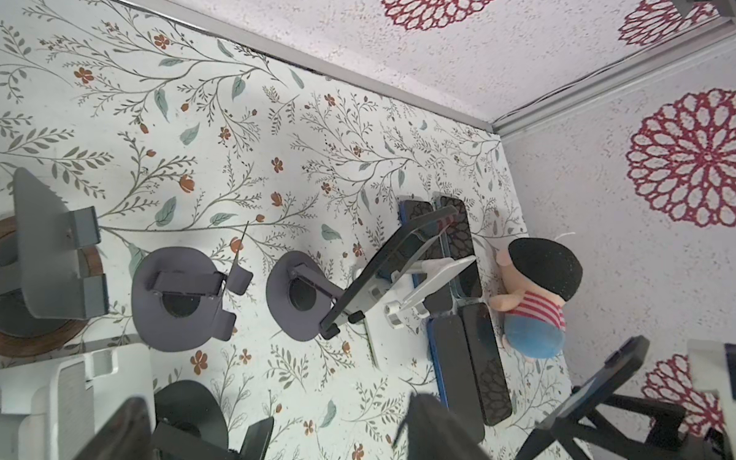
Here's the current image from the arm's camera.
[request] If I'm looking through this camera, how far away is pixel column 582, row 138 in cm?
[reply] 89
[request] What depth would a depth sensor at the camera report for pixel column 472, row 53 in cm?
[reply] 69
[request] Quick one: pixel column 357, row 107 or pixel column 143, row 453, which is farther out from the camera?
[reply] pixel column 357, row 107
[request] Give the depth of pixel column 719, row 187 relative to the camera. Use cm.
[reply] 77
